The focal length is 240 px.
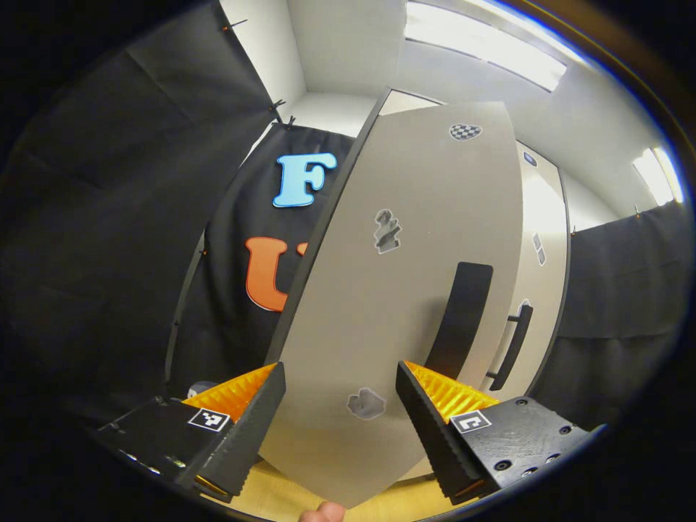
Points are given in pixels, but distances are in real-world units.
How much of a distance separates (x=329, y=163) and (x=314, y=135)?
0.27m

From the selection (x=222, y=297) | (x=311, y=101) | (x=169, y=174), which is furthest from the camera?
(x=311, y=101)

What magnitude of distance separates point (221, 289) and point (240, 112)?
91.2 cm

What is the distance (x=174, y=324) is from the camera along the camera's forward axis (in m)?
0.80

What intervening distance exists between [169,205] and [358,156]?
0.70m

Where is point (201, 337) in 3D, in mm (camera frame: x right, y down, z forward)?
(-661, 387, 837)

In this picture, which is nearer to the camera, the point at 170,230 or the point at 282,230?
the point at 170,230

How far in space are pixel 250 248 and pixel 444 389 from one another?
3.157 feet

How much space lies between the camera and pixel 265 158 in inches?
40.84

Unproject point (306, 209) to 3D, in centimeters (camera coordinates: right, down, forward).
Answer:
(-19.2, -27.1, 103.0)

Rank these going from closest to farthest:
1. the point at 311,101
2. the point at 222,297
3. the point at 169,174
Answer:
the point at 169,174 → the point at 222,297 → the point at 311,101

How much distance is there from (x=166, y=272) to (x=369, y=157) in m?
0.86

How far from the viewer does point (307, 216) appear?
1.02 metres

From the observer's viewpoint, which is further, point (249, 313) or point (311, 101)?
point (311, 101)

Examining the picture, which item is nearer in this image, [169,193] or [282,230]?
[169,193]

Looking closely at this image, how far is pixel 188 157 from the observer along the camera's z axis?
62.0 cm

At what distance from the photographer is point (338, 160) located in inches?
43.43

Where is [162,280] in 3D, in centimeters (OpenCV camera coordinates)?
(-72.4, 8.2, 68.6)

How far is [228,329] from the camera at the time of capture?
86.5cm

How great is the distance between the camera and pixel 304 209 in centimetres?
102.7

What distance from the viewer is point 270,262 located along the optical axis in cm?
93.5

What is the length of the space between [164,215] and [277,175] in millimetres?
599

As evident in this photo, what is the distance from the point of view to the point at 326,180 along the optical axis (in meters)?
1.07
